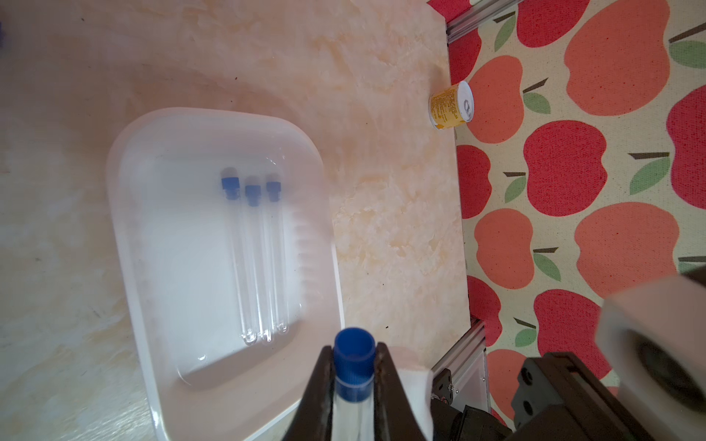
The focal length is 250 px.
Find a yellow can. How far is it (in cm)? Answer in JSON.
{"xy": [452, 107], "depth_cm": 48.8}
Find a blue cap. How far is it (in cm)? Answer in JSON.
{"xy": [354, 343], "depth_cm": 8.7}
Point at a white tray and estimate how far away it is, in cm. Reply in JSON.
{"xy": [224, 388], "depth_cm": 24.2}
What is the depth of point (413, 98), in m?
0.49
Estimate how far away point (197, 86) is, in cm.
23.8
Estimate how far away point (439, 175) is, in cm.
54.2
